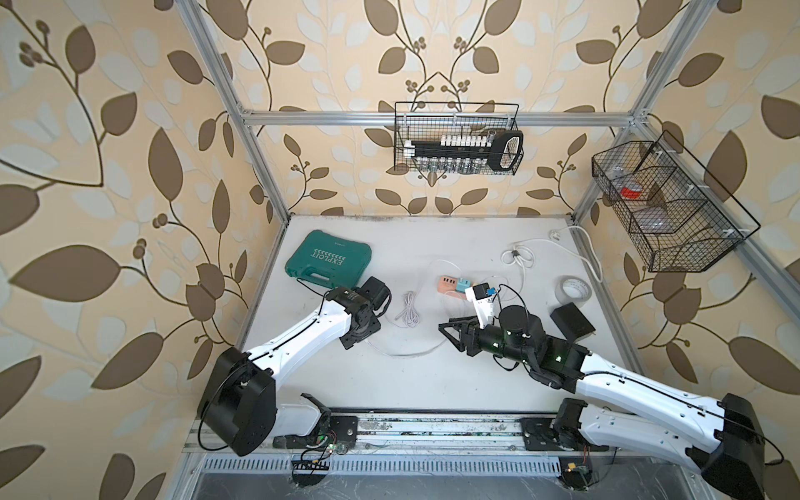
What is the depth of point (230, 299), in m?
0.924
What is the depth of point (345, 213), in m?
1.257
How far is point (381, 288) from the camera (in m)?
0.690
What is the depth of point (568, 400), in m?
0.689
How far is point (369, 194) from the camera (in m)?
1.186
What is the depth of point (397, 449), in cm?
73.3
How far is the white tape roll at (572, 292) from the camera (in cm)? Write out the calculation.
Edges: (560, 280), (584, 304)
Actual size ≈ 10.3 cm
Size in pixels = √((584 − 560)² + (304 − 280)²) = 34 px
Focal length ≈ 310 px
Distance from the camera = focal length × actual size / size in pixels = 310 × 10.3 / 34 = 93.9 cm
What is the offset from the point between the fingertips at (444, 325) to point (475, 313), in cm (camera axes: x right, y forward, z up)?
5.6, -7.5, 4.4
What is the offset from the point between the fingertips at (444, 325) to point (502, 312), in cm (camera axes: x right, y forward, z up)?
9.4, -14.5, 6.1
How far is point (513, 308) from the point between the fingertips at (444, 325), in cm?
19.7
